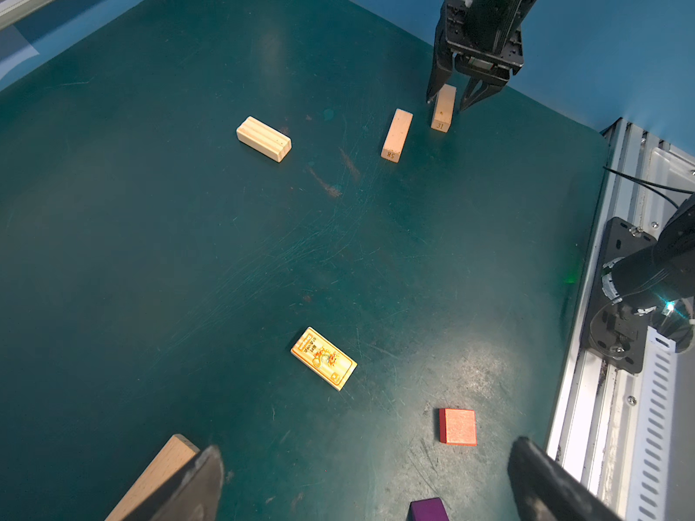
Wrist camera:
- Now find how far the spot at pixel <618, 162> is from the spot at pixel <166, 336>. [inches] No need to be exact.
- Approximately 26 inches.
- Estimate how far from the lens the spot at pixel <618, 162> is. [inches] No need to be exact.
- Approximately 18 inches.
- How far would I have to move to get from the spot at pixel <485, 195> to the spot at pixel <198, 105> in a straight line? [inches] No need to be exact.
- Approximately 16 inches.
